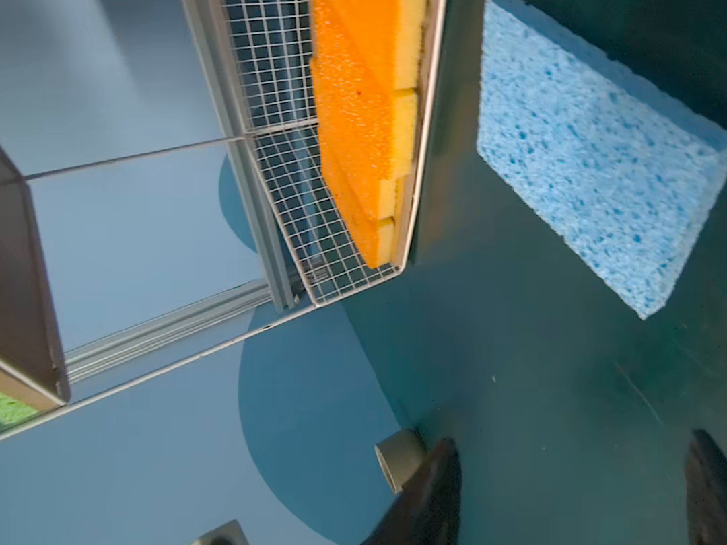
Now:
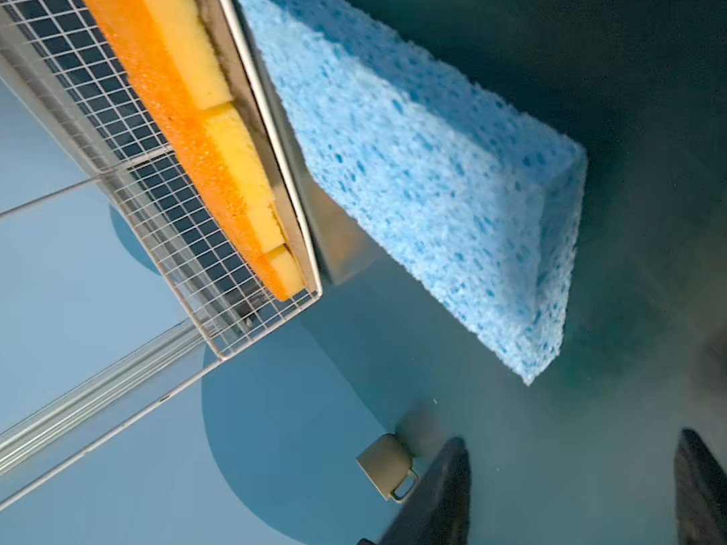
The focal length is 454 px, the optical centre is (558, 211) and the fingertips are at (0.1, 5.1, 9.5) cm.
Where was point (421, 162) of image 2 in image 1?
[615, 137]
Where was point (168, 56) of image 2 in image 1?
[393, 45]
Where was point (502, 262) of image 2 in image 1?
[661, 211]
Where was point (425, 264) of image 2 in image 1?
[575, 220]
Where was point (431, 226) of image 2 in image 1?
[599, 187]
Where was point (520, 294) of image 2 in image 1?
[669, 236]
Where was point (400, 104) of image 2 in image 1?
[616, 96]
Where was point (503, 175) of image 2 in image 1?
[690, 145]
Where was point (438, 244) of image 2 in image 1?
[599, 201]
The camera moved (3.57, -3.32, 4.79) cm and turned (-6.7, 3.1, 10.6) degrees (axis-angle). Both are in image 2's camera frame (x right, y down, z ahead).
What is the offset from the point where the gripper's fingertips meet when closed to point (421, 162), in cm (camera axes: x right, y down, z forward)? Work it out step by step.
In image 1: (615, 137)
Lens distortion: small
Without the rotation = (615, 137) rotated by (6.7, -3.1, -10.6) degrees = (572, 75)
Shift in x = 572 - 421 = 151 px
Pixels from centre = 572 - 558 = 14 px
Depth = (focal length * move right - pixels from centre * move ahead) / shift = (454 * 3.57 - 14 * 4.79) / 151 = (1620.78 - 67.06) / 151 = 1553.72 / 151 = 10.3 cm
Right of the camera = (x - centre x) * depth / focal length = (421 - 558) * 10.3 / 454 = -3.1 cm
Down from the camera = (y - centre y) * depth / focal length = (162 - 211) * 10.3 / 454 = -1.1 cm
Offset = (right, down, depth) - fingertips = (-3.1, -1.1, 10.3) - (0.1, 5.1, 9.5) = (-3.2, -6.2, 0.8) cm
If I closed now, would that point be between the fingertips? no
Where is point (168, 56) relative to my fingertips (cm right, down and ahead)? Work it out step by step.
In image 1: (393, 45)
Lens distortion: small
Without the rotation = (393, 45) rotated by (6.7, -3.1, -10.6) degrees = (321, 16)
Shift in x = 321 - 168 = 153 px
Pixels from centre = 321 - 558 = -237 px
Depth = (focal length * move right - pixels from centre * move ahead) / shift = (454 * 3.57 - (-237) * 4.79) / 153 = (1620.78 - (-1135.23)) / 153 = 2756.01 / 153 = 18.0 cm
Right of the camera: about -15.6 cm
Down from the camera: about -5.7 cm
Offset = (right, down, depth) - fingertips = (-15.6, -5.7, 18.0) - (0.1, 5.1, 9.5) = (-15.7, -10.8, 8.5) cm
If I closed now, would that point be between the fingertips? no
